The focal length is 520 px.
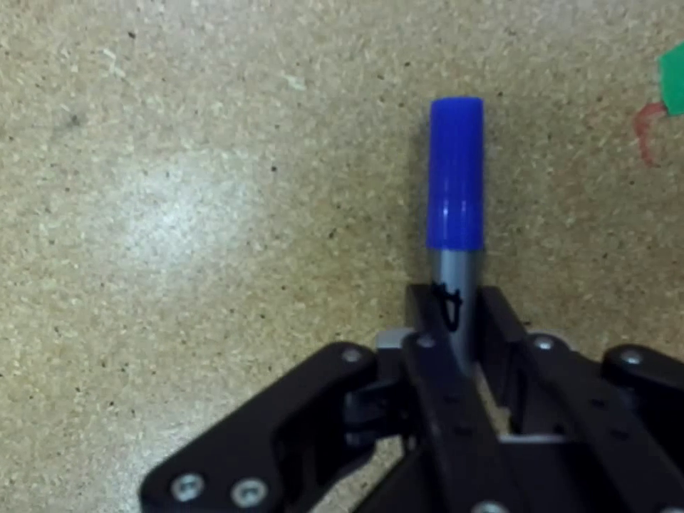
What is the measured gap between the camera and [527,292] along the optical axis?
154 mm

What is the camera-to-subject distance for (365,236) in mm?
156

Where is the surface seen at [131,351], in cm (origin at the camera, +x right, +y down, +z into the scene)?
(-6.5, 2.9, 16.3)

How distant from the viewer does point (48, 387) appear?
16.6cm

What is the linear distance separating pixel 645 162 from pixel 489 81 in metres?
0.051

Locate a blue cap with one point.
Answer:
(456, 174)

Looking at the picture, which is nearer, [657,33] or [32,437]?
[657,33]

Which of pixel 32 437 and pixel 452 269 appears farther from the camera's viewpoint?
pixel 32 437

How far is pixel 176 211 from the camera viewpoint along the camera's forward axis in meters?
0.159

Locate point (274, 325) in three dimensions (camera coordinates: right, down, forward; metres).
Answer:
(-0.020, 0.021, 0.160)

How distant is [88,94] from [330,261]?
0.087 meters

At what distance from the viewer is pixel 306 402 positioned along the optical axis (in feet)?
0.338

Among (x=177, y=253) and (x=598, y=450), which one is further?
(x=177, y=253)

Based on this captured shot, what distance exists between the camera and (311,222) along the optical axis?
156 mm

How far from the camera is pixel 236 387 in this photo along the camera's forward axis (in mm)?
162

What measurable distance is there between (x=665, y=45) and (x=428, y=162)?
75mm

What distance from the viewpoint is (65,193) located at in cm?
16.1
